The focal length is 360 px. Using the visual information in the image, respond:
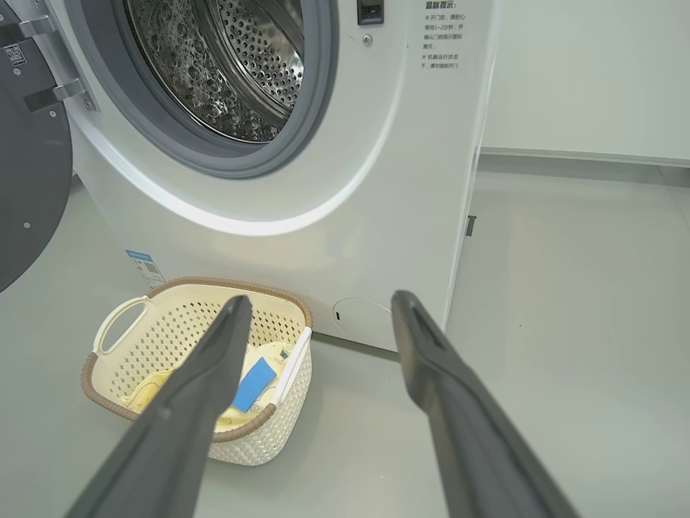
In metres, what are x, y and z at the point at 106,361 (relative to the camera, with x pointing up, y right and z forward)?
(-0.137, -0.319, 0.458)

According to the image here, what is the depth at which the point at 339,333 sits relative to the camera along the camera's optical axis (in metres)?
0.56

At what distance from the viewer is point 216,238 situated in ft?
1.68

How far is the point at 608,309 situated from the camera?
0.61m

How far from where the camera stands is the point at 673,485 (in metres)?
0.41

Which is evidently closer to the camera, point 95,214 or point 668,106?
point 668,106

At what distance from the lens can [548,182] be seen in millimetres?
903

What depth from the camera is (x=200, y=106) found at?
1.610 ft

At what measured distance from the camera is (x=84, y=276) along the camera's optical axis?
0.80 metres

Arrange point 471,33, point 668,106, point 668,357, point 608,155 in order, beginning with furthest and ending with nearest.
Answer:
point 608,155
point 668,106
point 668,357
point 471,33

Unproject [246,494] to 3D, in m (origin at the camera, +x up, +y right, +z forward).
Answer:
(-0.290, -0.120, 0.432)

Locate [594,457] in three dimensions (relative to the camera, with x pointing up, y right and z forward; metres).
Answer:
(-0.237, 0.298, 0.438)

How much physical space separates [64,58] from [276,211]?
0.31 metres

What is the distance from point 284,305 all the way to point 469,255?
404 mm

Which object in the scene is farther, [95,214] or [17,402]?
[95,214]

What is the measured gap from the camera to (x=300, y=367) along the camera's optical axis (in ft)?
1.38

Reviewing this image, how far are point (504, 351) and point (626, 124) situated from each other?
24.24 inches

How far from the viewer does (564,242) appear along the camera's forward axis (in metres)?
0.74

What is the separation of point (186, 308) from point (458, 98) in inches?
19.22

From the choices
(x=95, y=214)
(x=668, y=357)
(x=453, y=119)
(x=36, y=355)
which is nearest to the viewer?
(x=453, y=119)

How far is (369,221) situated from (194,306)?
0.34m

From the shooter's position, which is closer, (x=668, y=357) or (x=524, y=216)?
(x=668, y=357)

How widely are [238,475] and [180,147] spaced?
16.77 inches
